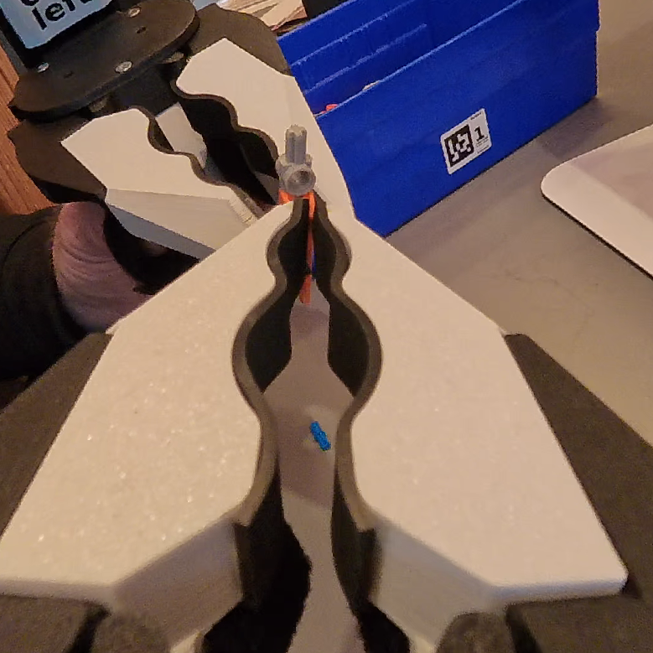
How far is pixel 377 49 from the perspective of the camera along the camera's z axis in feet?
1.98

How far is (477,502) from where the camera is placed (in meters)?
0.07

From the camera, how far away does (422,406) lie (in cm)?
8.5

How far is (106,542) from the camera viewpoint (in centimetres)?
6.9

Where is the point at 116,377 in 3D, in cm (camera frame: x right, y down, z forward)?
(-2.7, 0.6, 8.7)

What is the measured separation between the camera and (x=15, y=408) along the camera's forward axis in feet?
0.27

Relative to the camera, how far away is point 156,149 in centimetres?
19.0

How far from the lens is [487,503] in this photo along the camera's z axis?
0.241 ft

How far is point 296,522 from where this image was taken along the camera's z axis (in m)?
0.30

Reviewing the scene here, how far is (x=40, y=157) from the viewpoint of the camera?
0.678ft
